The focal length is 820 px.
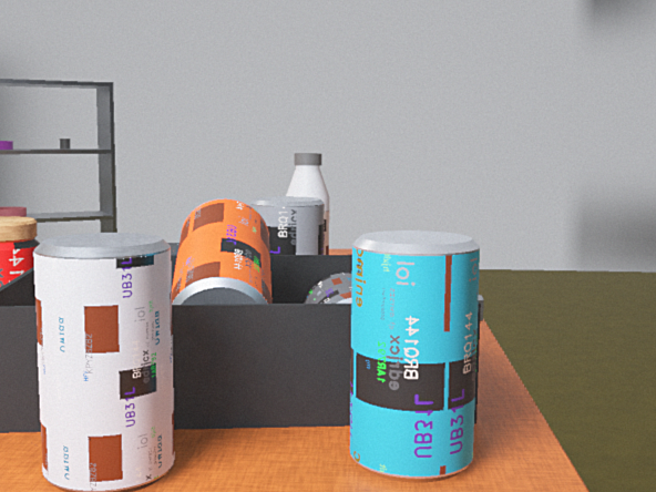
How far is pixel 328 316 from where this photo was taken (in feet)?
1.595

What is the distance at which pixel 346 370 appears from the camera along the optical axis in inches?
19.36

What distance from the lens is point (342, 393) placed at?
1.619 ft

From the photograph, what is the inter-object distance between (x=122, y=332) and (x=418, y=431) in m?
0.153

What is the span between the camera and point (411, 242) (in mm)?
410

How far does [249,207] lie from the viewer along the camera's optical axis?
1.975ft

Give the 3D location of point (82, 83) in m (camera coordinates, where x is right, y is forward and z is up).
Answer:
(-0.705, 2.346, 0.466)

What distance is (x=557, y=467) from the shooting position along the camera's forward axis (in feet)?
1.442

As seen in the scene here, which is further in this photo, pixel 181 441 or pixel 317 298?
pixel 317 298

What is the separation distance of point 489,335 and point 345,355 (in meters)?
0.269

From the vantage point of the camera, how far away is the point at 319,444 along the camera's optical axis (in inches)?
18.37

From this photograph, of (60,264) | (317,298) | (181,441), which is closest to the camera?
(60,264)

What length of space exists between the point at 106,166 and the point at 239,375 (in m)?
2.092

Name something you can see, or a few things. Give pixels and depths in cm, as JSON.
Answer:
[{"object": "can", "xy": [104, 361], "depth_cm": 38.5}]

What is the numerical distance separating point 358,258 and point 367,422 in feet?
0.276

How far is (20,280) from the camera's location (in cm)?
56.2

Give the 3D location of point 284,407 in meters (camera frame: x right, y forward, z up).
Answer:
(-0.026, 0.491, -0.097)
